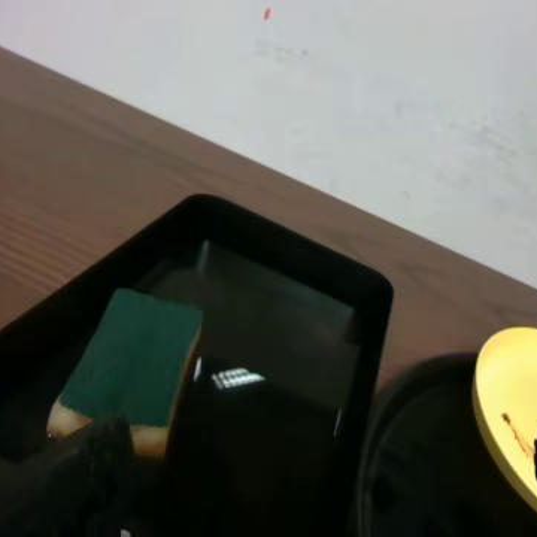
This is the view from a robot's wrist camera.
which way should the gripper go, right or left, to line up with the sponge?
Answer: left
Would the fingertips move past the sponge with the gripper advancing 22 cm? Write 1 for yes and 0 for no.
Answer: 1
